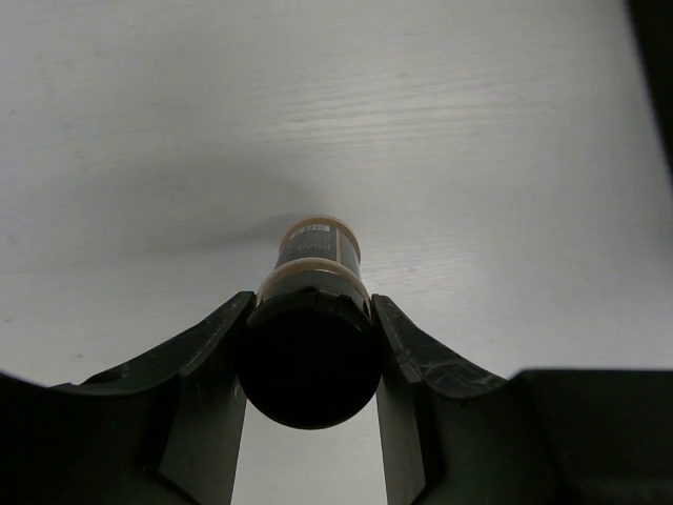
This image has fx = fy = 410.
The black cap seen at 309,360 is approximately 3.7 centimetres in width.
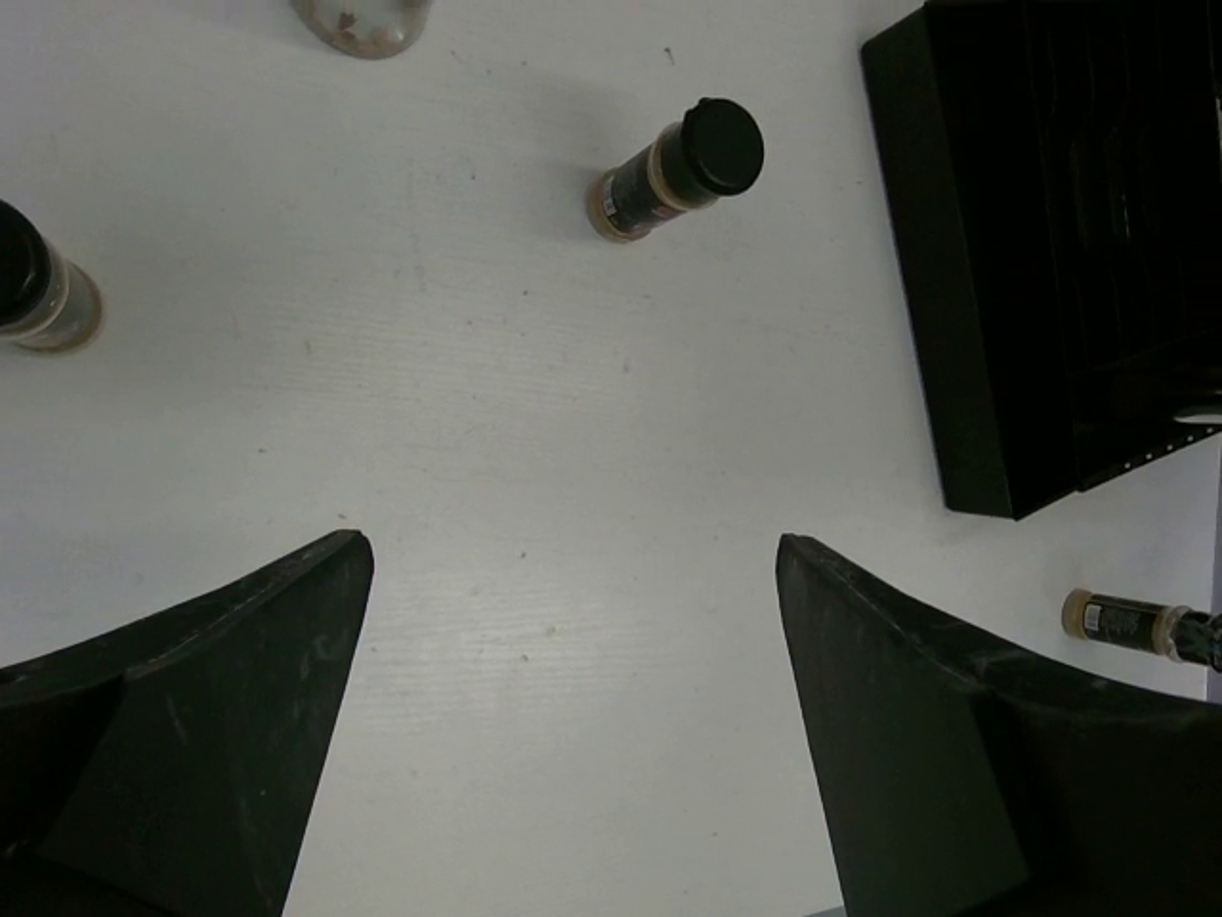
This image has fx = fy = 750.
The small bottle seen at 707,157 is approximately 3.5 centimetres in width.
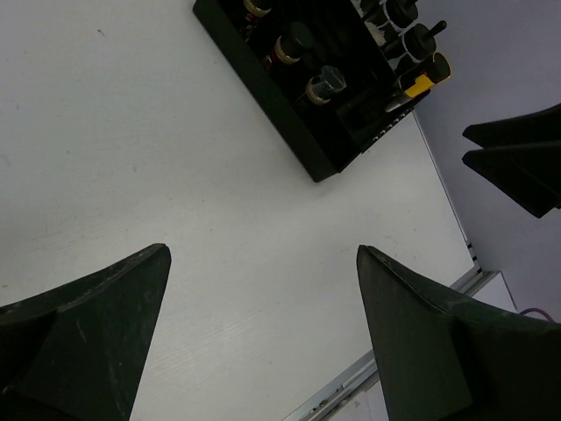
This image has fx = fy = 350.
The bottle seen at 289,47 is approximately 4.1 centimetres in width.
